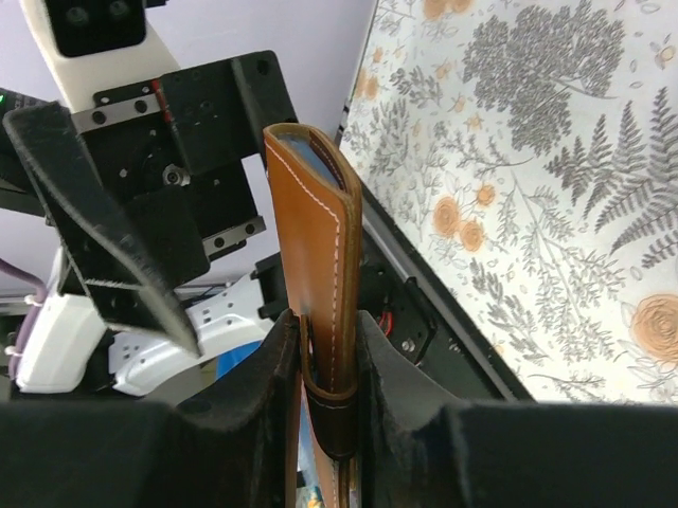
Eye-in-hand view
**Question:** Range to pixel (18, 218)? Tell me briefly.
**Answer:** Pixel (18, 218) appears at a camera distance of 64.9 cm.

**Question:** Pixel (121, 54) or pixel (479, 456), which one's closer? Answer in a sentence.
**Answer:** When pixel (479, 456) and pixel (121, 54) are compared by distance to the camera, the closer is pixel (479, 456).

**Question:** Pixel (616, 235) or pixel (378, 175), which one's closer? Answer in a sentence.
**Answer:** Pixel (378, 175) and pixel (616, 235) differ in depth, and the closer of them is pixel (616, 235).

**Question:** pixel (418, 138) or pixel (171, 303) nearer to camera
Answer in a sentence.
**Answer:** When pixel (418, 138) and pixel (171, 303) are compared by distance to the camera, the closer is pixel (171, 303).

